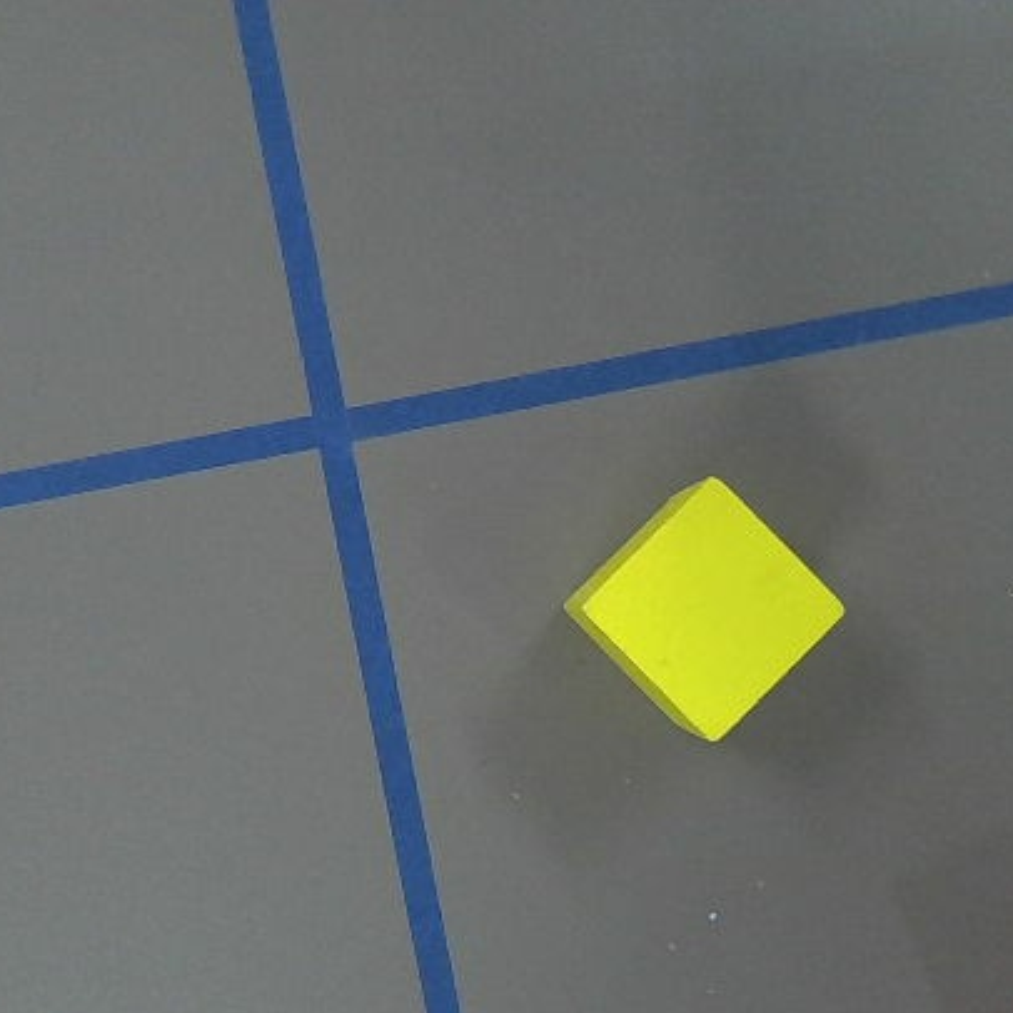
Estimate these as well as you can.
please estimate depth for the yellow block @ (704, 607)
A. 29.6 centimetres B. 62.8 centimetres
A
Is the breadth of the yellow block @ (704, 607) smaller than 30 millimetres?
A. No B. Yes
A
